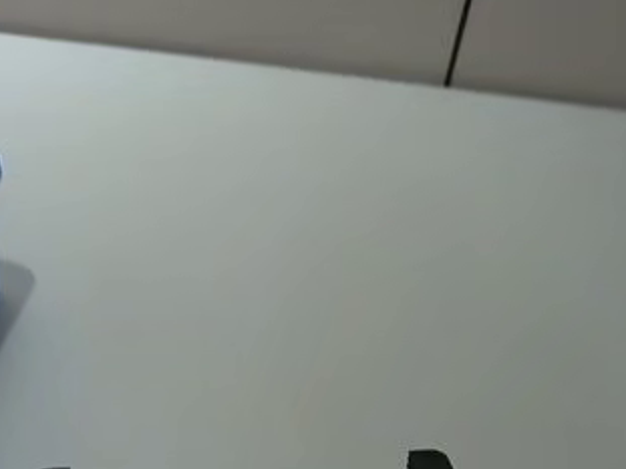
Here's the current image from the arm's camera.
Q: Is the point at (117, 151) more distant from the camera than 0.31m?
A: yes
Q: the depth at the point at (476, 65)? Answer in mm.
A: Its depth is about 538mm.
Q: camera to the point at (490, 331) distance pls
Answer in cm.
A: I'd estimate 37.7cm.
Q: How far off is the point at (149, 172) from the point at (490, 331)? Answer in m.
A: Around 0.199m, point to point.
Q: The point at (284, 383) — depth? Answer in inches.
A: The point at (284, 383) sits about 13.3in away.
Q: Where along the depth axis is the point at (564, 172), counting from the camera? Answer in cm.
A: I'd say 48.0cm.
